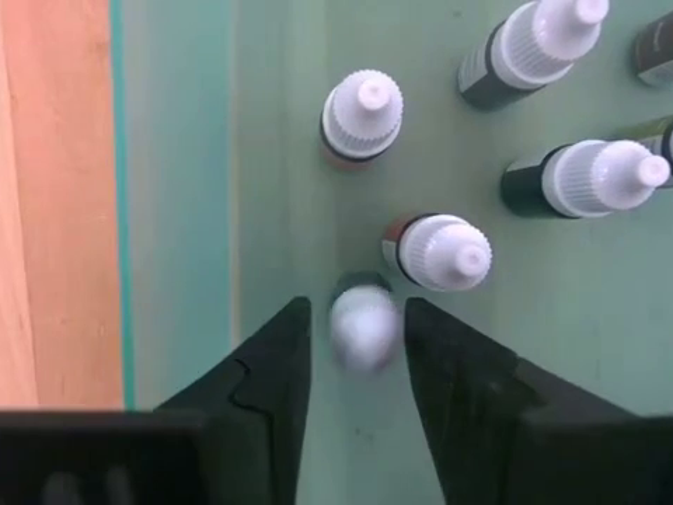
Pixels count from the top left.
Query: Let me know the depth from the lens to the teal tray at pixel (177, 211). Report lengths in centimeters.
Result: 13
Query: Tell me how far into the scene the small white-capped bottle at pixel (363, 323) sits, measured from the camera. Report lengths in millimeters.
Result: 97
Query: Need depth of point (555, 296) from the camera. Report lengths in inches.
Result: 5
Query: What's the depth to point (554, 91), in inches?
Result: 5
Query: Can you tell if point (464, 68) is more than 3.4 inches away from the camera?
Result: yes
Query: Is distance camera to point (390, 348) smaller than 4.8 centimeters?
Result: no
